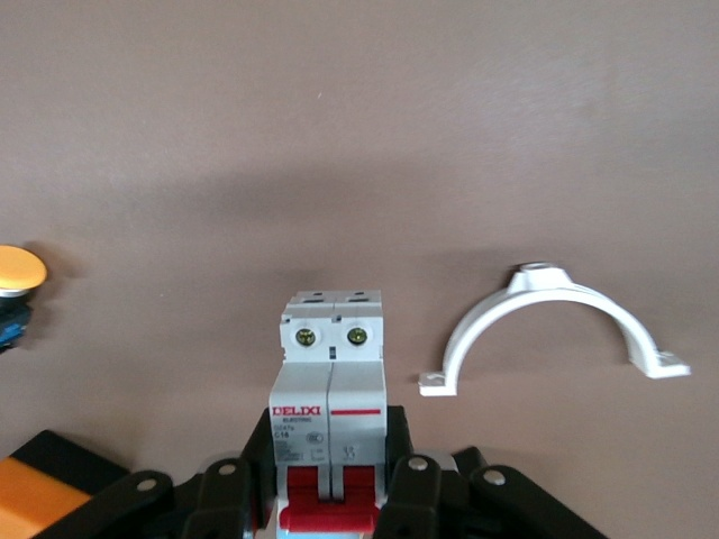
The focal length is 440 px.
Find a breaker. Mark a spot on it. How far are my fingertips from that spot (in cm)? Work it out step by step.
Where the fingertips would meet: pixel (333, 429), depth ~ 16.4 cm
Breaker: pixel (328, 399), depth ~ 13.4 cm
Ahead = object depth - fingertip depth = 13.4 - 16.4 = -3.0 cm
Right of the fingertips ~ 0.0 cm
Down from the fingertips ~ -2.0 cm
Total distance = sqrt(ahead**2 + right**2 + down**2) = sqrt((-3.0)**2 + 0.0**2 + (-2.0)**2) = 3.6 cm
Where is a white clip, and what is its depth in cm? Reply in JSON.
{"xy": [540, 281], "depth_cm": 24.4}
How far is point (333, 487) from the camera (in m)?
0.14
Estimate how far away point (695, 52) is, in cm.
21.8
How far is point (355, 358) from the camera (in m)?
0.15
